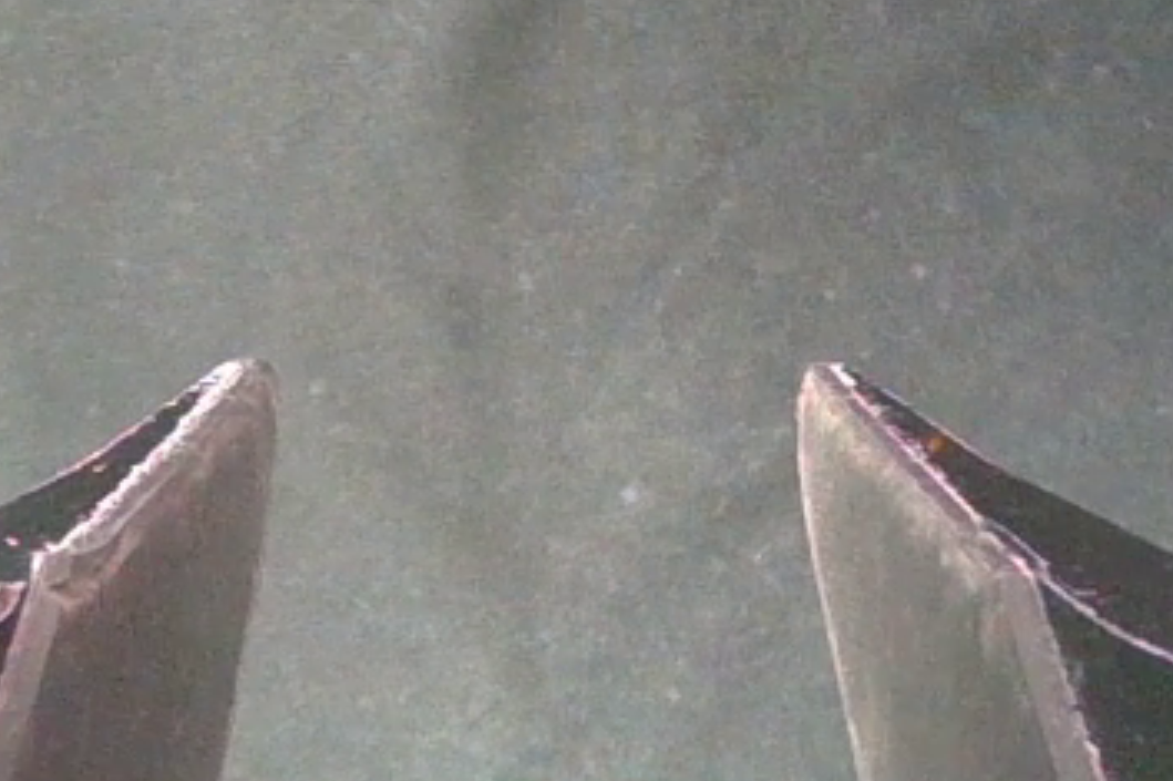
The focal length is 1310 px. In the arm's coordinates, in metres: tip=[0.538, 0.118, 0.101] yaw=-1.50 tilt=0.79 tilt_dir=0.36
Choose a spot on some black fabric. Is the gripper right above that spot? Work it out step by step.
Black fabric: pixel (1114, 94)
Going straight down, the gripper lands at: (669, 284)
Offset right in the picture ≈ 0.071 m
Offset up in the picture ≈ 0.033 m
Picture right, in the arm's axes = (cos(yaw), sin(yaw)) = (cos(-1.50), sin(-1.50)) = (0.071, -0.997)
Picture up, in the arm's axes = (-sin(yaw), cos(yaw)) = (0.997, 0.071)
Move = offset right × picture right + offset up × picture up = 0.071 × (0.071, -0.997) + 0.033 × (0.997, 0.071) = (0.038, -0.068) m
Goal = tip + move = (0.538, 0.118) + (0.038, -0.068) = (0.576, 0.050) m
Length of the move = √(0.038² + (-0.068)²) = 0.078 m
Lined up (within 0.02 m)? 0.078 ≥ 0.02, so no
